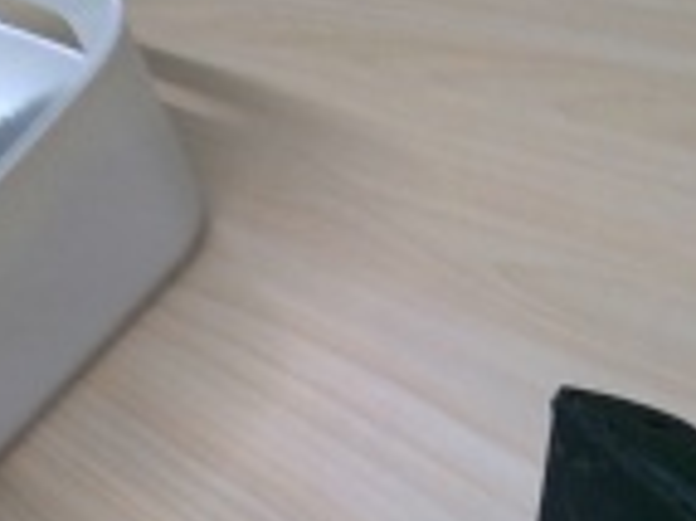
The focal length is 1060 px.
the surface at <328, 21> z distance from camera: 451 mm.
lens-to-surface at <469, 114> distance: 393 mm.
the surface at <221, 382> distance to camera: 343 mm.
the surface at <26, 221> distance from the surface at <484, 518>: 155 mm.
the surface at <659, 138> observed depth: 364 mm.
the surface at <484, 518> depth value: 291 mm.
estimated depth of the surface at <328, 299>: 355 mm.
the surface at <26, 221> depth (from camera): 306 mm.
